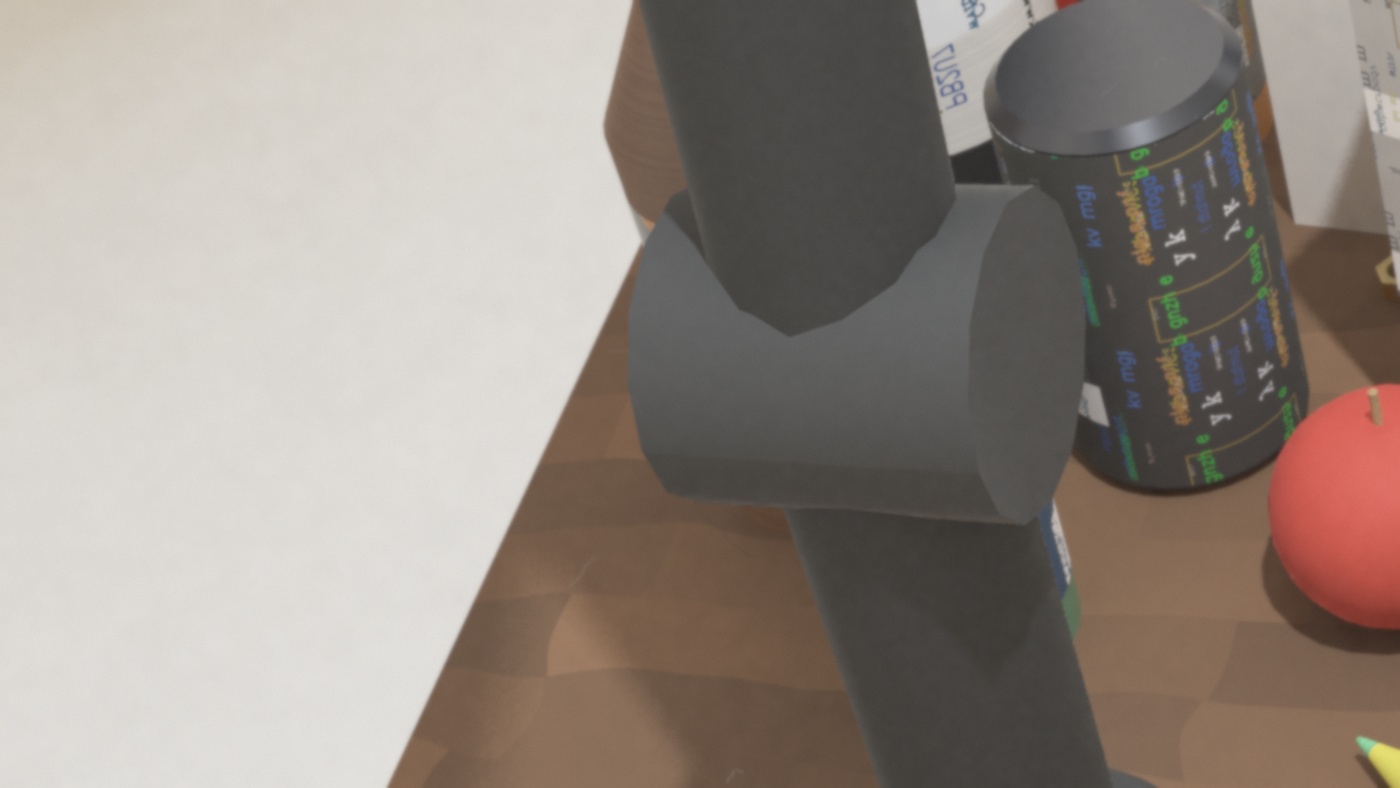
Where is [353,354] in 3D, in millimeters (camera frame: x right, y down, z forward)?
(-226, -26, 2101)

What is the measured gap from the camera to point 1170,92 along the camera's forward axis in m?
0.790

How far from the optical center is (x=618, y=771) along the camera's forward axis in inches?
33.07

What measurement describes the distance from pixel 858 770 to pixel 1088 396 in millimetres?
118

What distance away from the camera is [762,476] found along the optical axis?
2.010 ft

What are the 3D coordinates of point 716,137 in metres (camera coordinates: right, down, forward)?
(0.003, -0.046, 0.577)

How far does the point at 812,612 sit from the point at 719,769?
0.057 m

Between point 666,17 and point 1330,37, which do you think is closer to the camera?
point 666,17

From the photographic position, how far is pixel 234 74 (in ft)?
7.896

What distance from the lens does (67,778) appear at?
1.864 m

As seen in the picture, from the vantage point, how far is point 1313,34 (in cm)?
88.2

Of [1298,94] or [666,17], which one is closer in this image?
[666,17]

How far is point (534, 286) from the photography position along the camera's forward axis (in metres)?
2.103

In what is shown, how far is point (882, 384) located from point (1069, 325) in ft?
0.186

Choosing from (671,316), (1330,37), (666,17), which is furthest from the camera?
(1330,37)

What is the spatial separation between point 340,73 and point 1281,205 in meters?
1.502

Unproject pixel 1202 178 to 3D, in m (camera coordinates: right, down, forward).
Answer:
(0.124, -0.053, 0.796)

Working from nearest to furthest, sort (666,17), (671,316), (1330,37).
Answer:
(666,17) < (671,316) < (1330,37)

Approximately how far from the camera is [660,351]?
0.608 meters

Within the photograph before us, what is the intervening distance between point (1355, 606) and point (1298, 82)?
0.180m

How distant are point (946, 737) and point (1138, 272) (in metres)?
0.190

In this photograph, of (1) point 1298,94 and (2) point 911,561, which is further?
(1) point 1298,94

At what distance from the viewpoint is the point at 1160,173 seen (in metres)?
0.790
